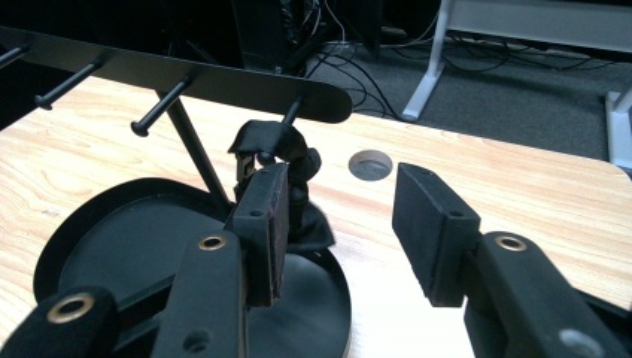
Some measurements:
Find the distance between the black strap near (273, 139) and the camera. 0.13 m
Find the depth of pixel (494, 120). 1.36 m
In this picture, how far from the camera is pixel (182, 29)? 1.41 m
